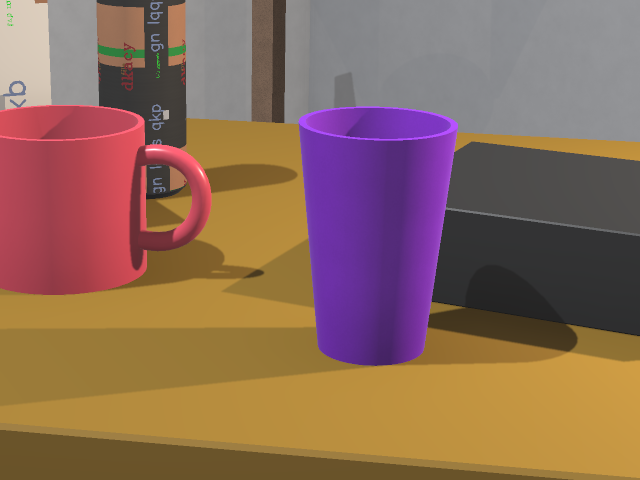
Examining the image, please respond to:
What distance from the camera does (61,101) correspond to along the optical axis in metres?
3.905

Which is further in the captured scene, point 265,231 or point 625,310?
point 265,231

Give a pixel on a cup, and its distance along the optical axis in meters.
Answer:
(374, 226), 0.574 meters

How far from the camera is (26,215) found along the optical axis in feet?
2.189

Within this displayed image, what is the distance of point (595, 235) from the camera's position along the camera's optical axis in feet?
2.084

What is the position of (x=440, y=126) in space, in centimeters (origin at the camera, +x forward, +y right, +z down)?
(60.5, 5.3, -4.9)

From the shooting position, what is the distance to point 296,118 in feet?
14.856

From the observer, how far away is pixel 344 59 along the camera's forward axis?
4.384 metres

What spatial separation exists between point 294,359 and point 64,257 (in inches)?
5.48

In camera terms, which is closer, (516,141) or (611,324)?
(611,324)

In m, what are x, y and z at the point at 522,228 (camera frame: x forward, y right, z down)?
(0.649, 0.095, -0.005)

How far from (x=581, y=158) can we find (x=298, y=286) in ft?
0.597

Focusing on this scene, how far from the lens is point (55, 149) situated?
0.657 meters

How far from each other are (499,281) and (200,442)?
197mm

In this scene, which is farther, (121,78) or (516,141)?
(516,141)

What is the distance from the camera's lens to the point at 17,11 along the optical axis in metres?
0.721

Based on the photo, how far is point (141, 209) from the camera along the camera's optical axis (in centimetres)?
70.0
